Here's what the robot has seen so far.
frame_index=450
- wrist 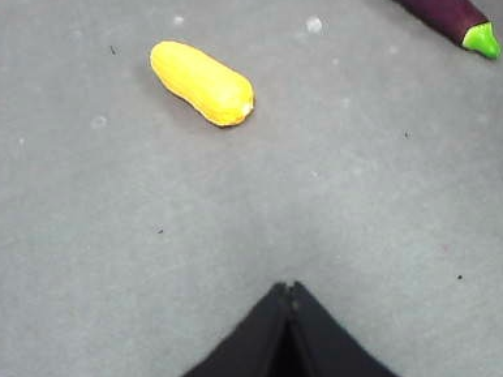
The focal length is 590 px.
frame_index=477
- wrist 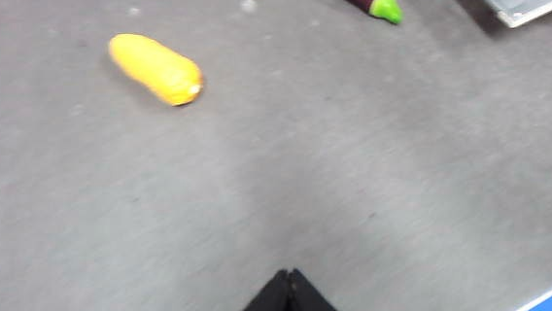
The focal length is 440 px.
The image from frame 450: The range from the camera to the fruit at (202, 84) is 51.4cm.
